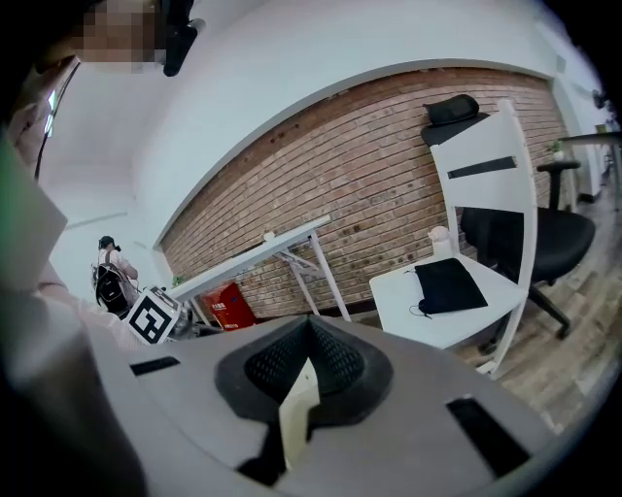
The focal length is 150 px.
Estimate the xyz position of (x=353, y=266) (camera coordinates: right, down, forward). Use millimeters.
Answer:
(262, 135, 923)

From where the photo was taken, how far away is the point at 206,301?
3.971 ft

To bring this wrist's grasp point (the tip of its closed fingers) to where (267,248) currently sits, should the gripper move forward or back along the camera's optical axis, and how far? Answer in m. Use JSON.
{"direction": "forward", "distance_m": 0.286}

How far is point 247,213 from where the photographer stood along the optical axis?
40.58 inches

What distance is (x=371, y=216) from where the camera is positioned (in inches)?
31.90

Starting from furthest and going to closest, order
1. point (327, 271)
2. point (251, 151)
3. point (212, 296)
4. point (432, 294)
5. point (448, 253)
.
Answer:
point (212, 296) > point (251, 151) > point (327, 271) > point (448, 253) > point (432, 294)

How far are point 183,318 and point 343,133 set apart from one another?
3.351 ft

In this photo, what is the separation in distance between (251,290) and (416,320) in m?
1.257

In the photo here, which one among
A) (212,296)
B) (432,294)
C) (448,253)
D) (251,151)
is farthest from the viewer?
(212,296)

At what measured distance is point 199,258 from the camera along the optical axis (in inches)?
53.18

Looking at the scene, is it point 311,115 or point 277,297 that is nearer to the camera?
point 311,115

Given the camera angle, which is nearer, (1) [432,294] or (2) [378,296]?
(1) [432,294]

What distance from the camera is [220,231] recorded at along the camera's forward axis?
1159mm

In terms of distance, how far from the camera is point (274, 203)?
0.951 metres

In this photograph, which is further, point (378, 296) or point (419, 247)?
point (419, 247)

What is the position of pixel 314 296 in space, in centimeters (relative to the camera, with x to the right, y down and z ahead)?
(1.2, 38.4, 106.7)

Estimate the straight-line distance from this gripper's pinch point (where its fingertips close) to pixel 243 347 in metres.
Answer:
0.054

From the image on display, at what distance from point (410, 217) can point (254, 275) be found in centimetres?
120.8

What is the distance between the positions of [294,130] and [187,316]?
1.037 m

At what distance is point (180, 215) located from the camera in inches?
50.69

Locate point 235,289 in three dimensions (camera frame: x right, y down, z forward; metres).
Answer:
(-0.714, 0.411, 1.239)

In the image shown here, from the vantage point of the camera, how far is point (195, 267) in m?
1.420

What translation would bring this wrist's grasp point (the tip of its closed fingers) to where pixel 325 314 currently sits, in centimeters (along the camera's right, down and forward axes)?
(10.2, 47.6, 96.2)

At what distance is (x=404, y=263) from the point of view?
2.706 feet

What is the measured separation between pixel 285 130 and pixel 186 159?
902 millimetres

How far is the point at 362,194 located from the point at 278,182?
53.9 cm

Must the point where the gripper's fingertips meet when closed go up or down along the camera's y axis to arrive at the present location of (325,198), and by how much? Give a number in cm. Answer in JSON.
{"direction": "up", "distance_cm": 33.6}
